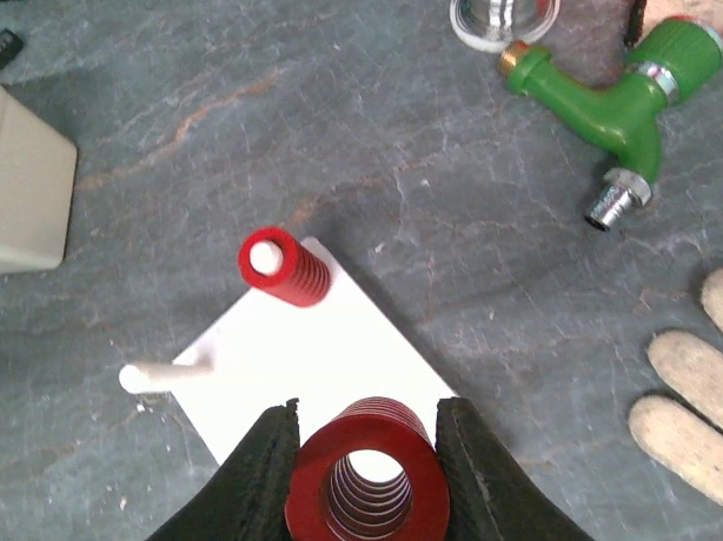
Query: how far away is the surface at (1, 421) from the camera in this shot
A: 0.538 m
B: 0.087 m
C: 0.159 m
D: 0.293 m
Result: D
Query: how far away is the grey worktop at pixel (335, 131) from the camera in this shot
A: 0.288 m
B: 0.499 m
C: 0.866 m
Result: A
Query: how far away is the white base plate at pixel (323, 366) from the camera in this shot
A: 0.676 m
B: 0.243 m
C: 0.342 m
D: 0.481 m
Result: B
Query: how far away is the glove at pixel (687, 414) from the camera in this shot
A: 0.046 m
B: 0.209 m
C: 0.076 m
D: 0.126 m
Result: B
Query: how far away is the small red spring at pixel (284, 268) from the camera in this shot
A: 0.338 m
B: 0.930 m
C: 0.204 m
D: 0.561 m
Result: C
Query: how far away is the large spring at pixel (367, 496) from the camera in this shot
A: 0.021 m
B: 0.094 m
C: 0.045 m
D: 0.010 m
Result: B
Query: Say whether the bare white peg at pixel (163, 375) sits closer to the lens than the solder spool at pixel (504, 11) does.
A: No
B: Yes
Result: B
